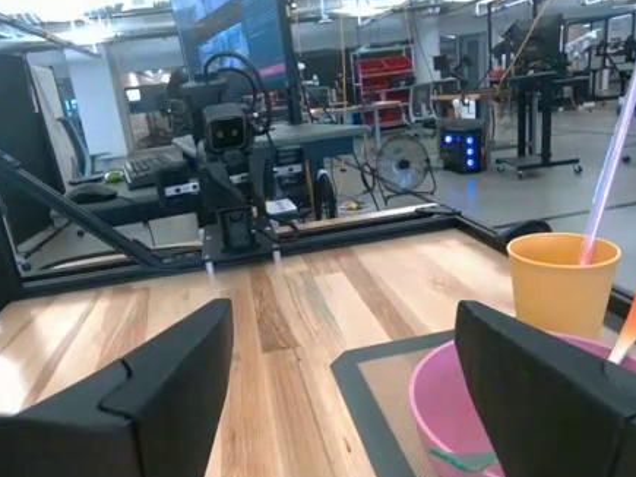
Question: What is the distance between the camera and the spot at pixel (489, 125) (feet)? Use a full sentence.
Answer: The scene depth at the spot at pixel (489, 125) is 16.2 feet.

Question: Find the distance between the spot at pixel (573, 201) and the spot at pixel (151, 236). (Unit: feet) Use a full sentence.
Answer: As the crow flies, the spot at pixel (573, 201) to the spot at pixel (151, 236) is 11.5 feet.

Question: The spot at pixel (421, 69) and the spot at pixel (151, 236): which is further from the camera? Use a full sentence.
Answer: Measured from the camera, the farther of the spot at pixel (421, 69) and the spot at pixel (151, 236) is the spot at pixel (421, 69).

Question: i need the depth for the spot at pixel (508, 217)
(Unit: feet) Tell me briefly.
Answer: The spot at pixel (508, 217) sits 11.2 feet from the camera.

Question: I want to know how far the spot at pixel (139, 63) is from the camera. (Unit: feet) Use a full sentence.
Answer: The picture puts the spot at pixel (139, 63) at a depth of 14.5 feet.

